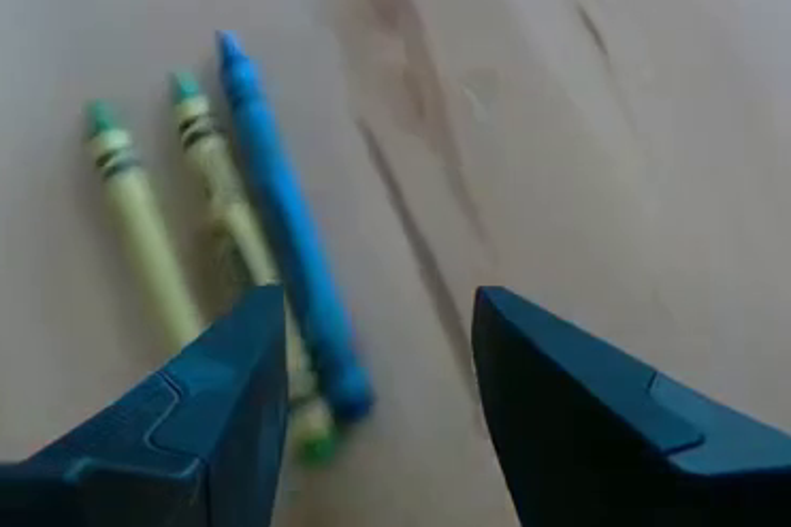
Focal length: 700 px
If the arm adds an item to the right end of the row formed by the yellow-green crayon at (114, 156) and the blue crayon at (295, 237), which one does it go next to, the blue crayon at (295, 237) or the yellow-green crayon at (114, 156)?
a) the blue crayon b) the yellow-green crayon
a)
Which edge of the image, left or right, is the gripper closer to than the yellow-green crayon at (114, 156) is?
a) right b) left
a)
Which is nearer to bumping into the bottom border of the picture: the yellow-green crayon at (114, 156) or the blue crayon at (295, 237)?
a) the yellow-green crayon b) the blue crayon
b)
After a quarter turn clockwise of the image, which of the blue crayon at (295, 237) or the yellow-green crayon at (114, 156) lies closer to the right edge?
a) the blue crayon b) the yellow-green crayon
b)
